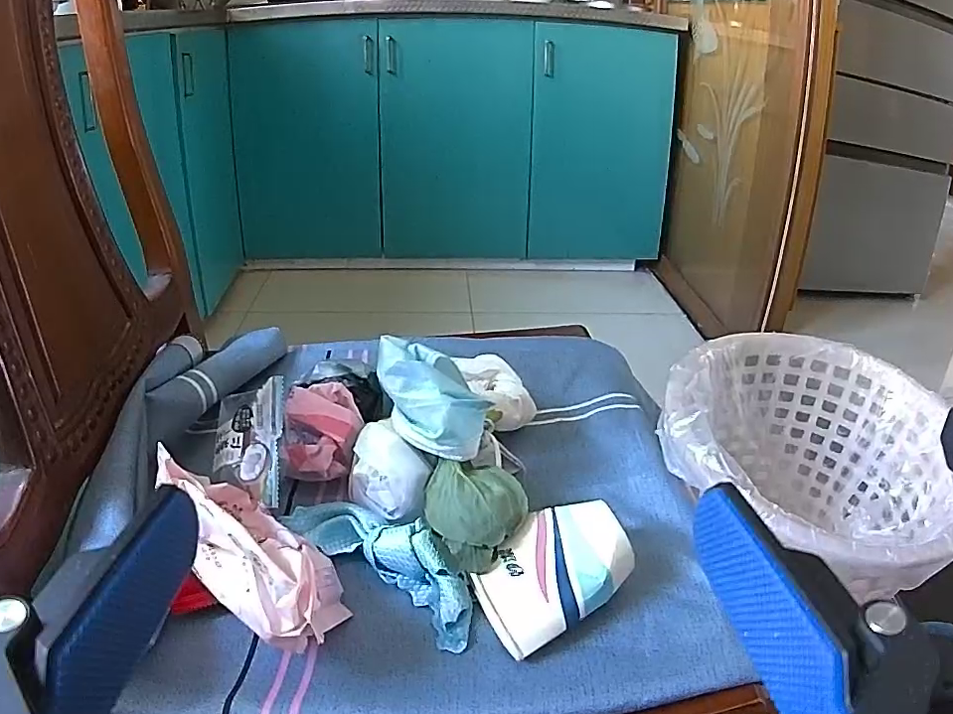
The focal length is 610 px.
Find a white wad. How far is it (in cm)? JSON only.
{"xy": [390, 470], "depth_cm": 35.8}
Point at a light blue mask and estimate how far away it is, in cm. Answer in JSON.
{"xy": [434, 400], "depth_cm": 35.6}
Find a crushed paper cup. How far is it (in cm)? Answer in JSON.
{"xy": [554, 579], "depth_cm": 30.4}
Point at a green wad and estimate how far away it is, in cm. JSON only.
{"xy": [474, 504], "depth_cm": 33.1}
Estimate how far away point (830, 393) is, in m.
0.501
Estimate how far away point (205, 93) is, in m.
1.381
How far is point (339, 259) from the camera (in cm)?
181.8
